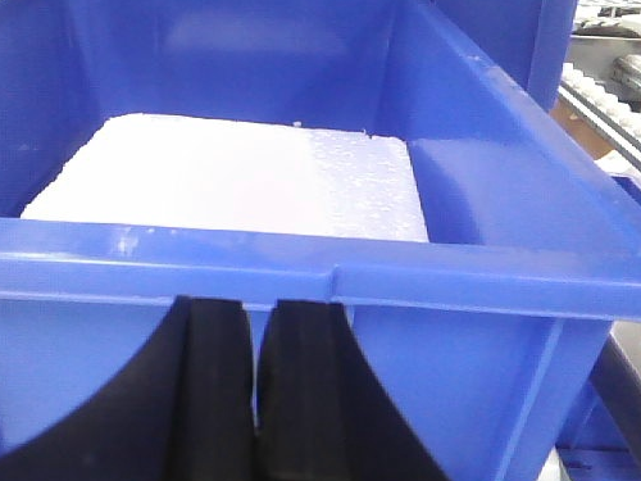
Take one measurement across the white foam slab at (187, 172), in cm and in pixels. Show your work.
Actual size ≈ 24.7 cm
Endpoints: (65, 165), (415, 185)
Size in pixels = √((415 − 65)² + (185 − 165)²) = 351 px
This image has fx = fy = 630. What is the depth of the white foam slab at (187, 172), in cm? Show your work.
Depth = focal length × actual size / size in pixels = 630 × 24.7 / 351 = 44.3 cm
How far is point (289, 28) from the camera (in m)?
0.611
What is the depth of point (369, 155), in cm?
48.5
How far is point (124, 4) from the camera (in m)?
0.619
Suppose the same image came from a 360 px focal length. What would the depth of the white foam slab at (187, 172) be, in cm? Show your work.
Depth = focal length × actual size / size in pixels = 360 × 24.7 / 351 = 25.3 cm
